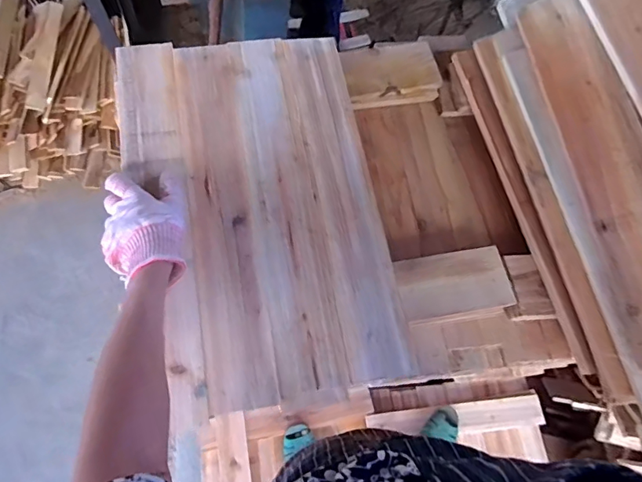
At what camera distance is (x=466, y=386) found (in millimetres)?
1396

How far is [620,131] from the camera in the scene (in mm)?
604

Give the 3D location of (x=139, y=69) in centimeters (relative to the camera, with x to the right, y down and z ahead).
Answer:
(-25.9, -24.5, 60.4)

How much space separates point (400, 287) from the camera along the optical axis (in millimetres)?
595

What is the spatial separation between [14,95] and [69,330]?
3.342 ft

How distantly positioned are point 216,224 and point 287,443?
0.903 metres

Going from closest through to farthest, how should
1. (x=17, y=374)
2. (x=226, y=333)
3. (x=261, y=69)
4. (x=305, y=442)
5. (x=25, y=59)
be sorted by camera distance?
1. (x=226, y=333)
2. (x=261, y=69)
3. (x=305, y=442)
4. (x=25, y=59)
5. (x=17, y=374)

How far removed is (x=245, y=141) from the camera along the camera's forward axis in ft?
1.959

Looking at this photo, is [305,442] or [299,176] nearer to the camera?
[299,176]

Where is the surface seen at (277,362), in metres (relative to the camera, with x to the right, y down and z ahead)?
(-0.052, 0.139, 0.520)

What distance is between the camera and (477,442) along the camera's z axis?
1.329 m

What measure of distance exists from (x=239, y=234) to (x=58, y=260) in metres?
1.719

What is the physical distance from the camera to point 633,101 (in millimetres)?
596

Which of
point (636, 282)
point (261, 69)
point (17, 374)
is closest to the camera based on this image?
point (636, 282)

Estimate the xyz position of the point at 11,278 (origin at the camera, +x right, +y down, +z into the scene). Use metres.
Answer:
(-1.363, 0.165, 1.813)

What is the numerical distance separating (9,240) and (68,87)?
74.1 cm

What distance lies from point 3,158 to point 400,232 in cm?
176.1

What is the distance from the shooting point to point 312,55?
659 mm

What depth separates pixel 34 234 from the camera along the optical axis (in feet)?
6.028

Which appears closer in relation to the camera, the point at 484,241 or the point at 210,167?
the point at 210,167

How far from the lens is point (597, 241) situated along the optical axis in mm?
595

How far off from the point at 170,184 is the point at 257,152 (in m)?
0.126

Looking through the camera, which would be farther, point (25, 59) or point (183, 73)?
point (25, 59)
